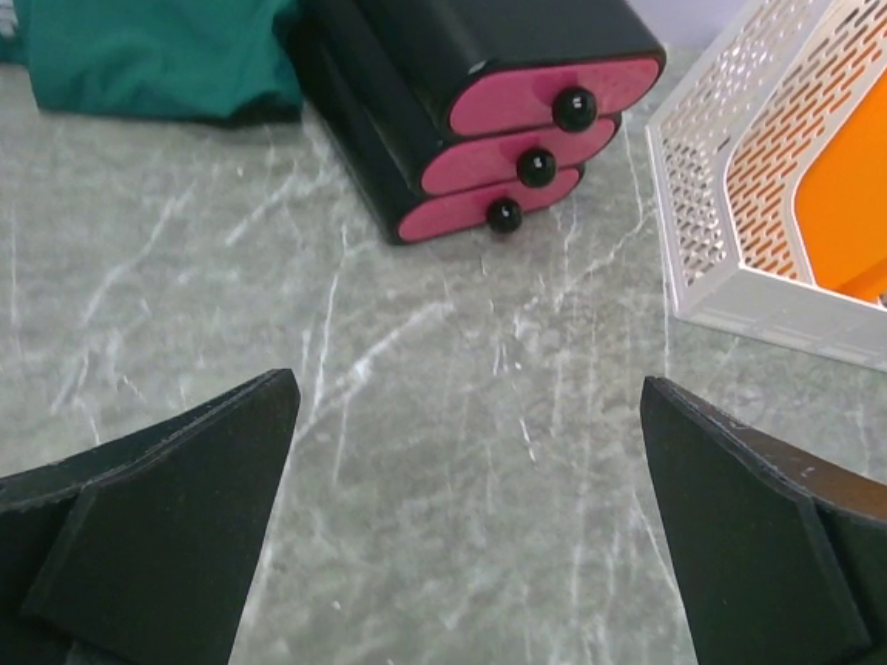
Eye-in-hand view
- The green cloth at x=151, y=30 sideways from the fingers: how far? Use cm. No need to be exact.
- Should be 24 cm to the left.
- Forward gap along the gripper's axis between gripper tips and the green cloth at x=151, y=30? Use cm. No need to be exact.
- The green cloth at x=151, y=30: 35 cm.
